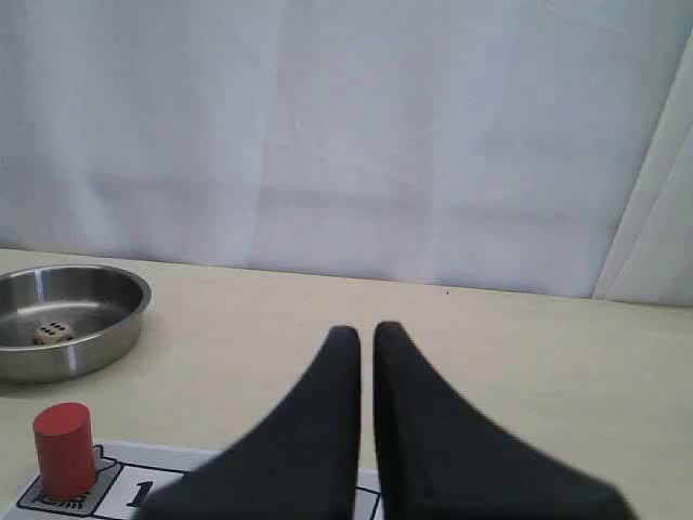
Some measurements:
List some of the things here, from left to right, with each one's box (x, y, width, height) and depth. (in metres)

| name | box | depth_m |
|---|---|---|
| metal bowl | [0, 265, 151, 117] | 0.510 |
| white board | [2, 441, 380, 79] | 0.391 |
| red cylinder | [34, 403, 62, 97] | 0.348 |

